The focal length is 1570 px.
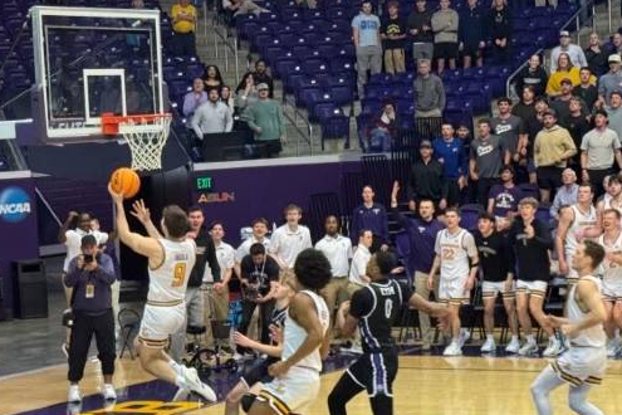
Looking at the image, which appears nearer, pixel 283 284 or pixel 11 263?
pixel 283 284

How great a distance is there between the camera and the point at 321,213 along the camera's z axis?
24.3 m

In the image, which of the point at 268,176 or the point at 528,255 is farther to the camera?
the point at 268,176

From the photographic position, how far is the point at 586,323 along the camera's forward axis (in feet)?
38.0

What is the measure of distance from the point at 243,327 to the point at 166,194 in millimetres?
7923

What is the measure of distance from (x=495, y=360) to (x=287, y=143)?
345 inches

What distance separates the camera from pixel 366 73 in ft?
88.7

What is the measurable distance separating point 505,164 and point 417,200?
1.30 m

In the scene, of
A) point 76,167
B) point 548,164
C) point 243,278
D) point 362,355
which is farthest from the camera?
point 76,167

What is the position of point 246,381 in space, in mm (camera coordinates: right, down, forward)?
(-461, 1255, 11253)

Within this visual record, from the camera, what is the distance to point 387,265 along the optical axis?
11.3 m

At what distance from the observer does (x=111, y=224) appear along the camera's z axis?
26017 millimetres

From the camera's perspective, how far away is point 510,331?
19281mm

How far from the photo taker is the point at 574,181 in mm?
19887

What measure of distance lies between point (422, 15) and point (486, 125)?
17.2ft

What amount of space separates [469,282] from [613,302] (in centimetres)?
191

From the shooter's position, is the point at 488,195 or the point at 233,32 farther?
the point at 233,32

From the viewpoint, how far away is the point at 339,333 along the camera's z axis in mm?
11395

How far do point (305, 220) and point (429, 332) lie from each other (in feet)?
16.8

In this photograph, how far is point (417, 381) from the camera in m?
16.6

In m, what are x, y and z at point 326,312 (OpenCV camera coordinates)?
(0.10, 0.68, 10.14)

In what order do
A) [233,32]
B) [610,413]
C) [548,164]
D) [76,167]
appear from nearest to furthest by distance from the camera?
[610,413] < [548,164] < [76,167] < [233,32]

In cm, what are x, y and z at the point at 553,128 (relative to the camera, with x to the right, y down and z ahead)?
(319, -103, 2094)
